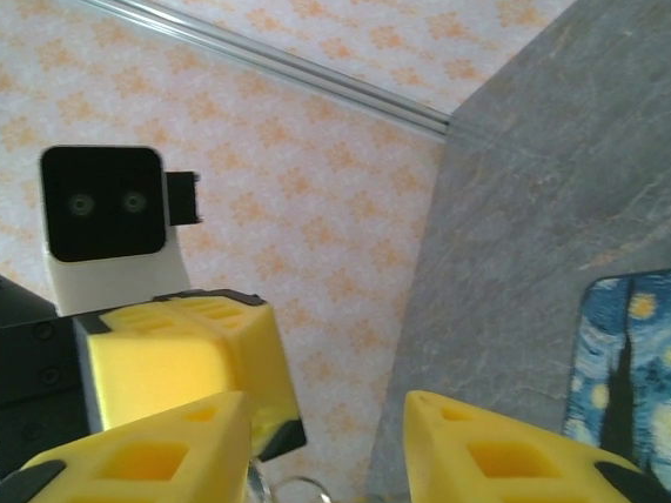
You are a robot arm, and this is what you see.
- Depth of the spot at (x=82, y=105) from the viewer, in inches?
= 28.3
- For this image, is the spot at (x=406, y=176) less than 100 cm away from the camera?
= yes
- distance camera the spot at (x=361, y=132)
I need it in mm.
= 818
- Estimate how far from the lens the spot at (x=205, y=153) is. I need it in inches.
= 29.6
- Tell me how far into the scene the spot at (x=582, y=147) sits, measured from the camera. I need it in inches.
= 16.2
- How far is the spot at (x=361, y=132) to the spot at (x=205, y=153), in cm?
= 27.5
